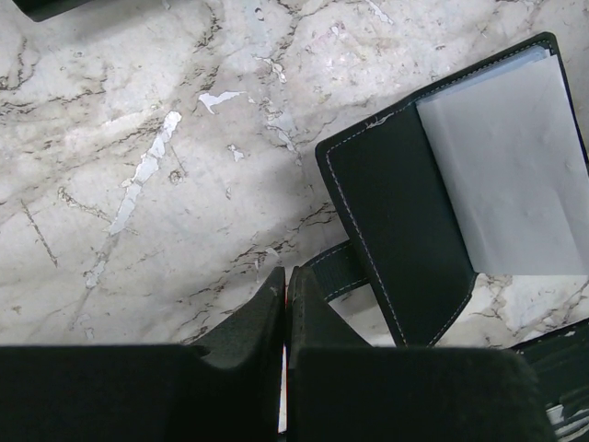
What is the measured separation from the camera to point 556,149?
0.518ft

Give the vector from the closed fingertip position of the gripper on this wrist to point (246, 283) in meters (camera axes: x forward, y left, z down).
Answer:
(0.051, 0.023, 0.011)

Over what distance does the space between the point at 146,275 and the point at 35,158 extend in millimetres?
70

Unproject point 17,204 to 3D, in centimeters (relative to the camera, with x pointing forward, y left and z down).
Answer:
(17.9, 12.2, -0.7)

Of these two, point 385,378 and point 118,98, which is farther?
point 118,98

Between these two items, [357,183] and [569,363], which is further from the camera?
[569,363]

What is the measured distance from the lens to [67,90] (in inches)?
6.90

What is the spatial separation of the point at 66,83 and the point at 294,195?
11.1 centimetres

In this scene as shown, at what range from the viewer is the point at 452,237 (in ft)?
0.634

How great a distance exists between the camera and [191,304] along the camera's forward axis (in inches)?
7.79

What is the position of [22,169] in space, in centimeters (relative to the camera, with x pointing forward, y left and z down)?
(17.8, 11.8, -2.2)

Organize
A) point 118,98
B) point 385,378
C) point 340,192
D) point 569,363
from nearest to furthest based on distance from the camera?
1. point 385,378
2. point 340,192
3. point 118,98
4. point 569,363

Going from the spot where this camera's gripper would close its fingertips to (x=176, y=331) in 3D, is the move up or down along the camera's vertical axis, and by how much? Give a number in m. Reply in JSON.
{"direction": "down", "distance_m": 0.034}

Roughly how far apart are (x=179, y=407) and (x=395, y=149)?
15.7 cm

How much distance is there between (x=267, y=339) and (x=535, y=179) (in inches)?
5.58

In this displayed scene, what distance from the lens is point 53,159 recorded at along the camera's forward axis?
0.179 m

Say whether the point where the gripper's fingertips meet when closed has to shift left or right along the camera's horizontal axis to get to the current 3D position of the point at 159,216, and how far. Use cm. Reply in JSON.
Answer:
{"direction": "left", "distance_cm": 6.2}

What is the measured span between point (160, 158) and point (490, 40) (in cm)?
17.4

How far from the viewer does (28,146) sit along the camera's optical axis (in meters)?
0.176

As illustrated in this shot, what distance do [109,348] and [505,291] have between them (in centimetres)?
23.6

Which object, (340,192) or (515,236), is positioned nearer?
(340,192)

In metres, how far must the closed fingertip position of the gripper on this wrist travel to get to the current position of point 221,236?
0.058

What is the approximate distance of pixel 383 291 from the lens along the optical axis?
0.163 metres

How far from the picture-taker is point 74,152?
7.06 inches

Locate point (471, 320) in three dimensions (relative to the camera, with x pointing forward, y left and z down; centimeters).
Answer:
(22.3, -10.2, 5.7)

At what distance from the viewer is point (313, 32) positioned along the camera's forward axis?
7.35 inches

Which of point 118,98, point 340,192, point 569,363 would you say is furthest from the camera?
point 569,363
